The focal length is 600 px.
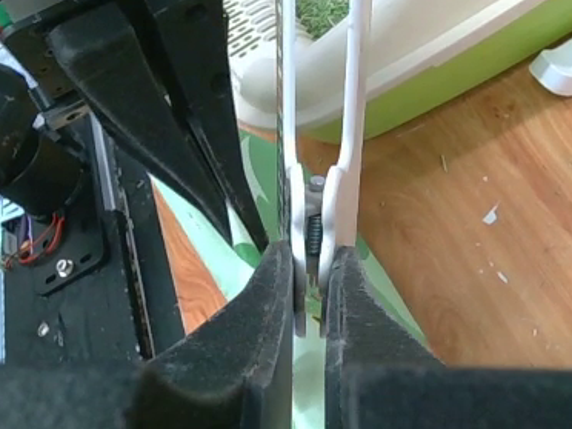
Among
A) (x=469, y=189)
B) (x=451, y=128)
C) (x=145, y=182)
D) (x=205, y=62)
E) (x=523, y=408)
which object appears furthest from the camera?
(x=145, y=182)

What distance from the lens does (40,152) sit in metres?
0.505

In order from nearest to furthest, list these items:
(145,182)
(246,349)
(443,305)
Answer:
(246,349)
(443,305)
(145,182)

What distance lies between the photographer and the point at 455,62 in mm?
369

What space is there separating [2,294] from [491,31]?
0.451 meters

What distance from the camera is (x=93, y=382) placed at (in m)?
0.034

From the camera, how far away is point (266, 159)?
0.304m

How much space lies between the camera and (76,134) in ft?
1.890

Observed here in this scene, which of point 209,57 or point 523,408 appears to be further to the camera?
point 209,57

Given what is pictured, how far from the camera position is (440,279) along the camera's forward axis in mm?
370

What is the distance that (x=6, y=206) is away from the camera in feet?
1.971

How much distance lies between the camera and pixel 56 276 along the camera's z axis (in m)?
0.515

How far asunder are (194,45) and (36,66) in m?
0.048

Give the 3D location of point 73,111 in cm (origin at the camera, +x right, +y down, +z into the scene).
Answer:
(-8.5, -4.2, 24.7)

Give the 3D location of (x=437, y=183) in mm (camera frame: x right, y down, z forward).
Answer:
(104, -21, 402)

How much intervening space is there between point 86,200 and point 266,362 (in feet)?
1.614

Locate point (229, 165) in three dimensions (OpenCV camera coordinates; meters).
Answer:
(-0.020, -0.018, 0.221)

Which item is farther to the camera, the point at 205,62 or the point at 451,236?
the point at 451,236

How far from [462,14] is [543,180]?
0.117 metres

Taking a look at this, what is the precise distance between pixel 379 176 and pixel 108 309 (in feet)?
0.767

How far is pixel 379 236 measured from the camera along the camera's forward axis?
15.93 inches

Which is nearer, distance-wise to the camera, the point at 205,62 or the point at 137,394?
the point at 137,394
